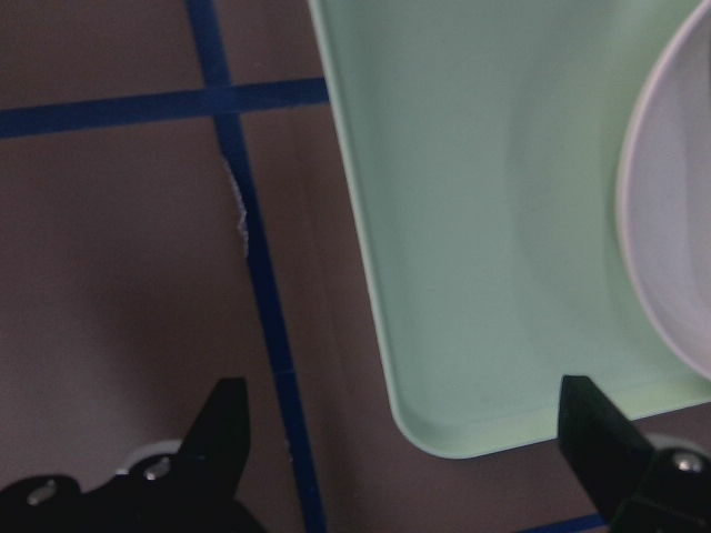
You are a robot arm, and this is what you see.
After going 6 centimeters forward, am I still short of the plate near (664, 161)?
yes
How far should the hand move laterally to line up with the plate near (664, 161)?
About 0.118 meters to the right.
